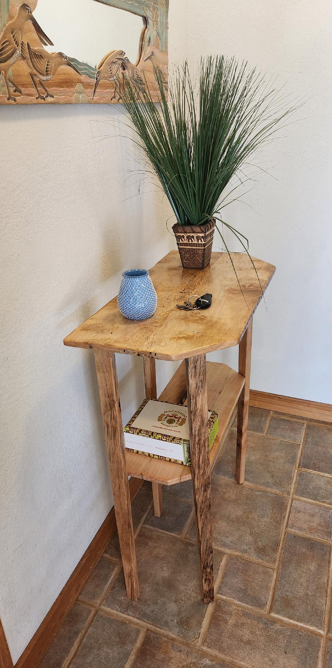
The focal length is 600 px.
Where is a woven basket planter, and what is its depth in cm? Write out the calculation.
Location: (194, 244)
Edges: (194, 225), (195, 268)
Span in pixels = sqrt((195 - 194)**2 + (268 - 225)**2) = 43 px
Actual span ~ 12.9 cm
Distance from the camera = focal length * actual span / span in pixels = 600 * 12.9 / 43 = 180.0 cm
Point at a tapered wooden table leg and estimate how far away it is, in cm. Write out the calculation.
Location: (118, 466)
Edges: (104, 351), (134, 600)
Span in pixels = sqrt((134 - 104)**2 + (600 - 351)**2) = 251 px
Actual span ~ 67.6 cm
Distance from the camera = focal length * actual span / span in pixels = 600 * 67.6 / 251 = 161.6 cm
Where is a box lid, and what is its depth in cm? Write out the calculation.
Location: (164, 421)
Edges: (129, 420), (214, 423)
Span in pixels = sqrt((214 - 129)**2 + (423 - 420)**2) = 85 px
Actual span ~ 24.4 cm
Distance from the camera = focal length * actual span / span in pixels = 600 * 24.4 / 85 = 172.2 cm
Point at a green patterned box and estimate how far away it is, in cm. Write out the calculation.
Location: (164, 431)
Edges: (124, 430), (217, 433)
Span in pixels = sqrt((217 - 124)**2 + (433 - 430)**2) = 93 px
Actual span ~ 26.6 cm
Distance from the camera = focal length * actual span / span in pixels = 600 * 26.6 / 93 = 171.6 cm
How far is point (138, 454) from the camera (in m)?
1.730
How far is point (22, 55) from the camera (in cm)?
130.1
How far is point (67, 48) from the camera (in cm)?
142.9
